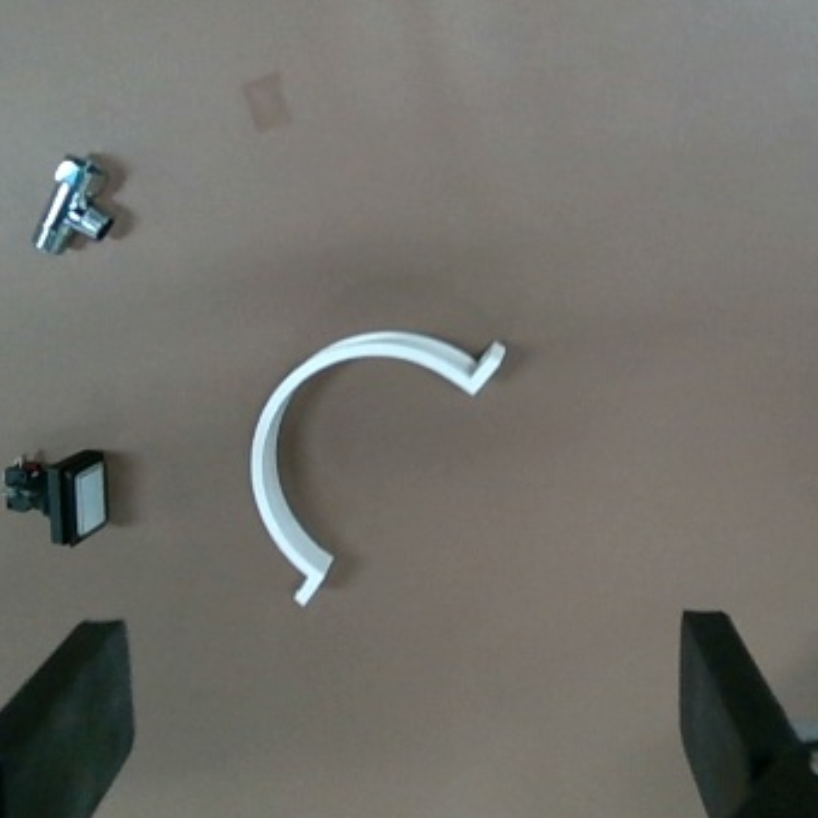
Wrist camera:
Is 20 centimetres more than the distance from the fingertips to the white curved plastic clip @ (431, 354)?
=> No.
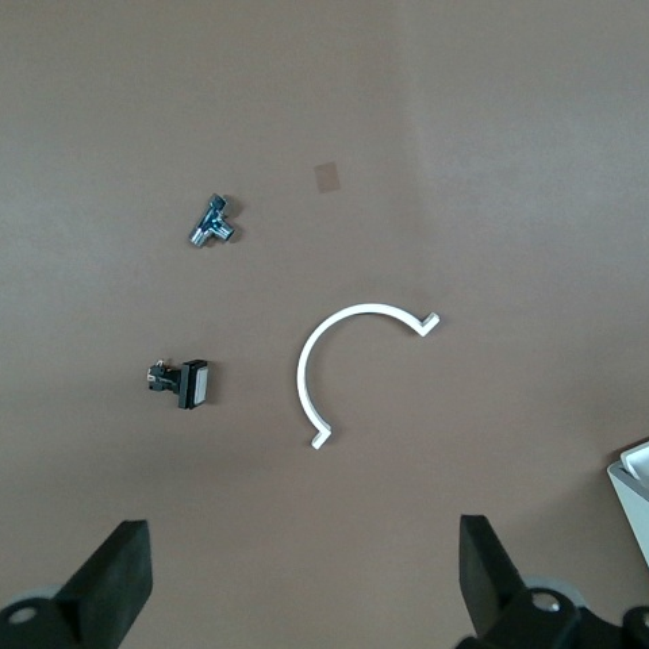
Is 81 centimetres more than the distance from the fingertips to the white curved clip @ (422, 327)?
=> Yes.
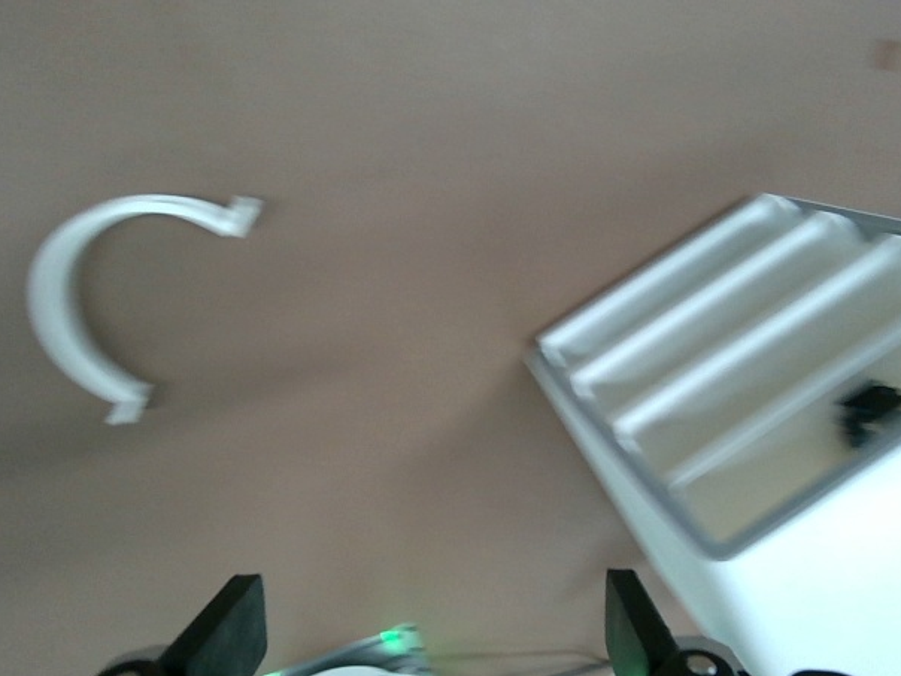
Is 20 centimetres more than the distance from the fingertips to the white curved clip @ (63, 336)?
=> No.
